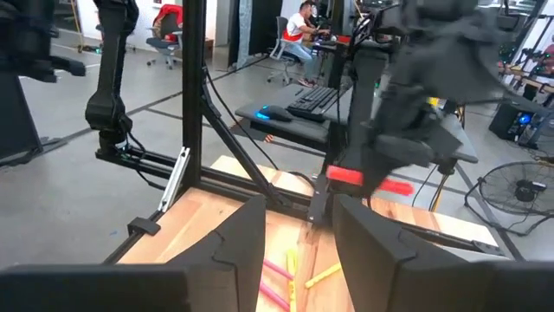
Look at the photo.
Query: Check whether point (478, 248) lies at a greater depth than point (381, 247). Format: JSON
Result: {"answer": true}
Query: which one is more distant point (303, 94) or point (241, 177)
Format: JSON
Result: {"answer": "point (303, 94)"}
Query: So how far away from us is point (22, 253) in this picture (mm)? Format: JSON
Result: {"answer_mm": 1381}
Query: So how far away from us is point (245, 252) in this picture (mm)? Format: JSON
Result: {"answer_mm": 63}
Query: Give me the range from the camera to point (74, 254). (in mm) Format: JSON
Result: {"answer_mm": 1416}
